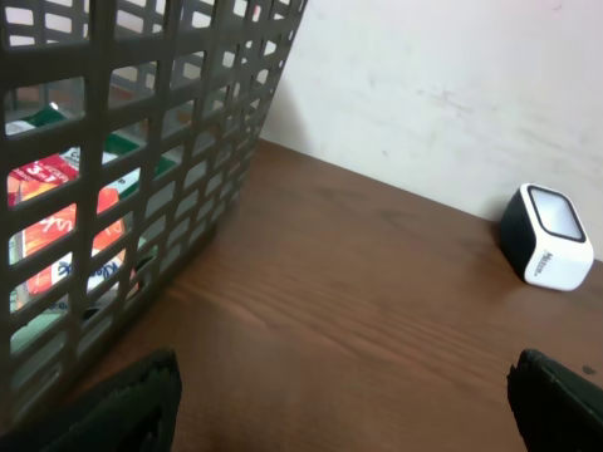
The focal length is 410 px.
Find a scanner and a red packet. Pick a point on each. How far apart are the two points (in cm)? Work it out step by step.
Scanner: pixel (548, 236), depth ≈ 49.0 cm
Red packet: pixel (45, 177), depth ≈ 28.3 cm
Difference in the image plane ≈ 45.7 cm
Depth difference = 49.0 - 28.3 = 20.7 cm
Straight-line distance = √(difference in the image plane² + depth difference²) = √(45.7² + 20.7²) = 50.2 cm
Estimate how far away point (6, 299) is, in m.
0.134
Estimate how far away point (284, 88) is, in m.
0.584
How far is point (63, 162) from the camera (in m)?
0.303
